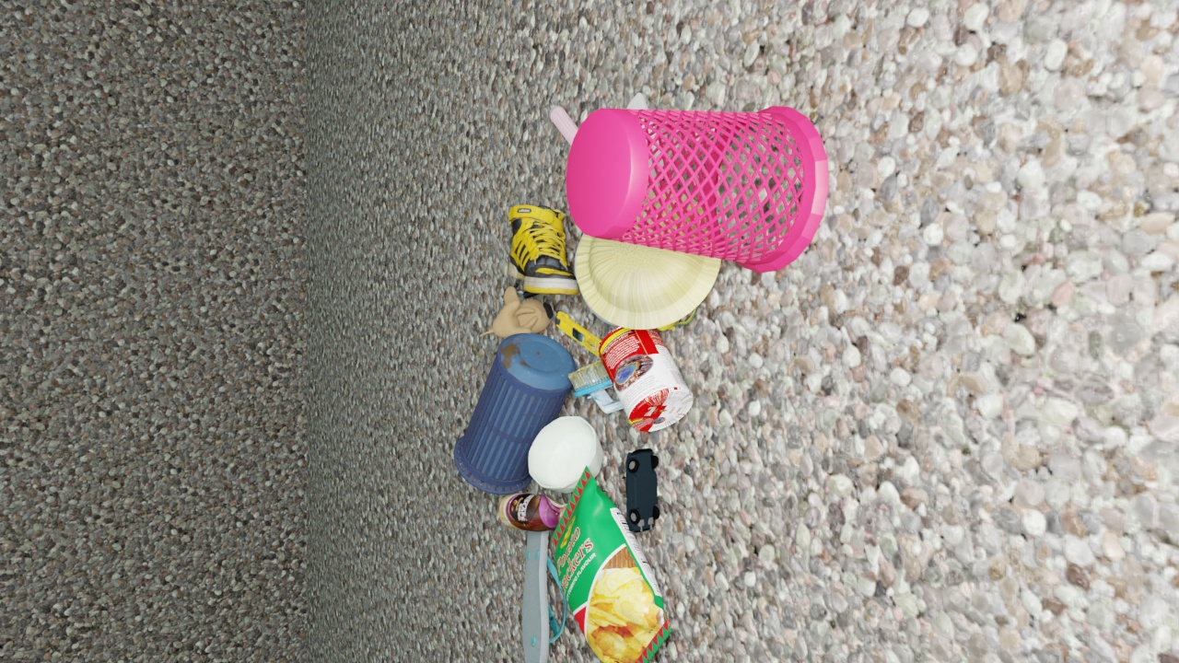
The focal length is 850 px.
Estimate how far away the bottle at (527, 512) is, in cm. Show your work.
Edges: (498, 508), (560, 515)
True size across the view ≈ 10.0 cm
Size in pixels = √((560 - 498)² + (515 - 508)²) = 62 px
Distance = focal length × true size / size in pixels = 850 × 10.0 / 62 = 137.1 cm
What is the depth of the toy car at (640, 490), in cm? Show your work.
Edges: (641, 449), (642, 531)
True size across the view ≈ 11.0 cm
Size in pixels = √((642 - 641)² + (531 - 449)²) = 82 px
Distance = focal length × true size / size in pixels = 850 × 11.0 / 82 = 114.0 cm
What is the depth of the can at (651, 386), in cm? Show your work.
Edges: (621, 327), (668, 426)
True size across the view ≈ 14.1 cm
Size in pixels = √((668 - 621)² + (426 - 327)²) = 110 px
Distance = focal length × true size / size in pixels = 850 × 14.1 / 110 = 109.0 cm
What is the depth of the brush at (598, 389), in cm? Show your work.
Edges: (587, 364), (611, 413)
True size across the view ≈ 7.8 cm
Size in pixels = √((611 - 587)² + (413 - 364)²) = 55 px
Distance = focal length × true size / size in pixels = 850 × 7.8 / 55 = 120.5 cm
